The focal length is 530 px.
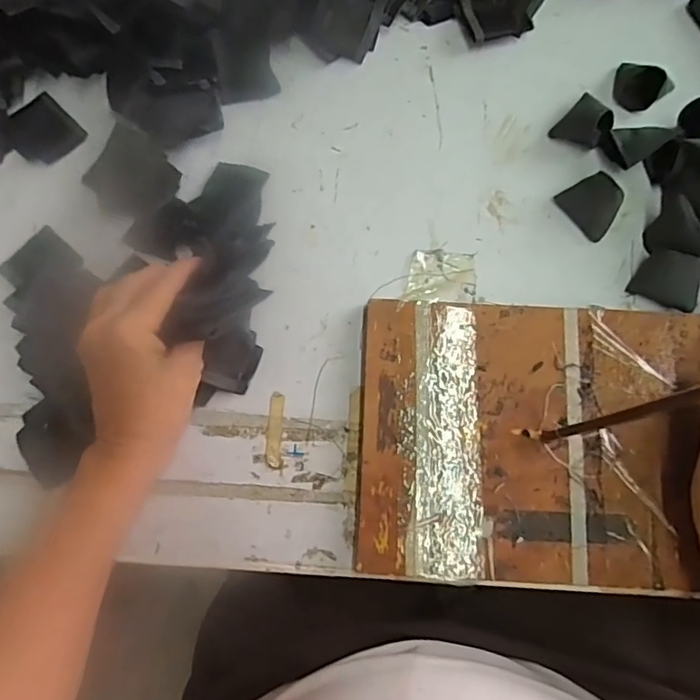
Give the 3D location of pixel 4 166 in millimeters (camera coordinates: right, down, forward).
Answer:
(-262, -139, 404)

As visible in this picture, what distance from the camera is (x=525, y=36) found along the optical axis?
1.395 feet

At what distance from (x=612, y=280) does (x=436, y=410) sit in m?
0.16

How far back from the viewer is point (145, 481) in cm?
30.7

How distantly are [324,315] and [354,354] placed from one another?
35 mm

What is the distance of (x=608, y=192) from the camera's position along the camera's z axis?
374 mm

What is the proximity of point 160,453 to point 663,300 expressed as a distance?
347mm

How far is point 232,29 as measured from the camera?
40.6 cm

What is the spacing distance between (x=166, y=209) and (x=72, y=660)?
0.28 m

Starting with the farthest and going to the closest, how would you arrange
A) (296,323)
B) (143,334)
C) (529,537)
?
(296,323) > (529,537) > (143,334)

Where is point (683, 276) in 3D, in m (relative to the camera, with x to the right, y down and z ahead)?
(0.227, -0.050, 0.363)

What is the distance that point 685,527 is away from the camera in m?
0.32

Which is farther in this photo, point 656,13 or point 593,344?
point 656,13

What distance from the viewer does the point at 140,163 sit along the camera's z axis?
0.39 metres

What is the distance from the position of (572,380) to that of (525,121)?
0.20m

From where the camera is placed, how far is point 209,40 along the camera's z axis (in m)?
0.40

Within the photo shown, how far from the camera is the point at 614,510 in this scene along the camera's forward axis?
33.3 cm

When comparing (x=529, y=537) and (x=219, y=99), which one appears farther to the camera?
(x=219, y=99)

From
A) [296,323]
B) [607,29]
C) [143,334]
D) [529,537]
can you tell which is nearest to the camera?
[143,334]

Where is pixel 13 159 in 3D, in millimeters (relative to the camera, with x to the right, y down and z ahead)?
(-257, -146, 406)

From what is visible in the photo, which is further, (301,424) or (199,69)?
(199,69)

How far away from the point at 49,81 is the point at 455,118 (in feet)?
1.06

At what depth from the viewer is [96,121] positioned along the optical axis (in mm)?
414
